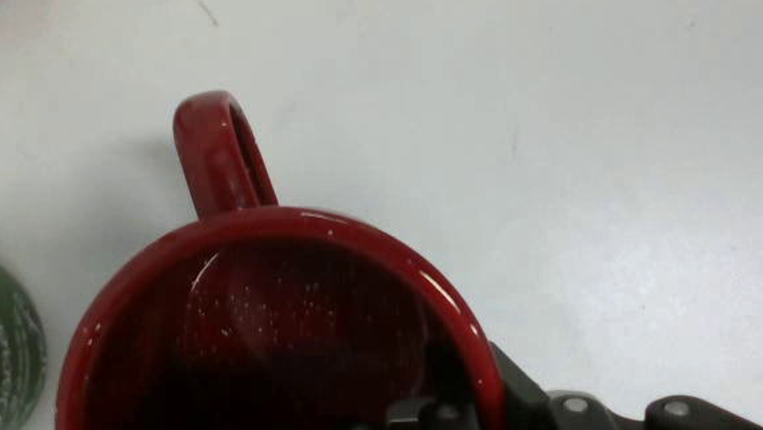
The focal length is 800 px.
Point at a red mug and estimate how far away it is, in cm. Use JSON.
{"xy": [270, 326], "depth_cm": 22.9}
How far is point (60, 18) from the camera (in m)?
0.29
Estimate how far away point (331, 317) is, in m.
0.23
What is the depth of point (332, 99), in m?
0.29
